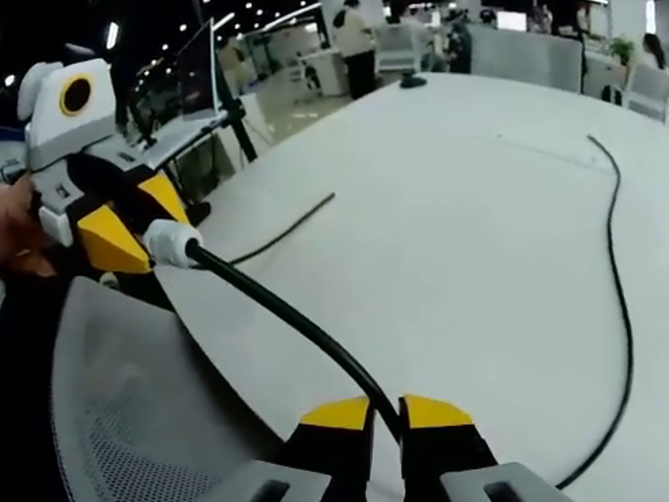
(1) Which one is less deep in the scene, the gland seen at <172, 244> or the spot at <471, 225>? Answer in JSON.
Solution: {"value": "gland seen at <172, 244>"}
(2) Estimate depth: the spot at <601, 324>. Give it in centimetres. A rough figure will do. Answer in JSON.
Solution: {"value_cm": 18}
(3) How far does the camera sit from the spot at <159, 226>? Give it in centimetres. A rough figure will do. Answer in JSON.
Solution: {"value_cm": 12}
(4) Give me the depth of the spot at <483, 484>. Give it in centimetres. A rough figure will do. Answer in JSON.
Solution: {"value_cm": 4}
(5) Quick one: depth of the spot at <501, 108>? Give it in centimetres. A rough figure will do. Answer in JSON.
Solution: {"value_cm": 59}
(6) please estimate depth for the spot at <287, 395>
Give it in centimetres. A rough figure will do. Answer in JSON.
Solution: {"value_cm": 24}
(7) What distance is there between the spot at <301, 49> and the gland seen at <172, 244>? Give it in centimetres. A rough figure will do. Answer in JSON.
Solution: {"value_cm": 592}
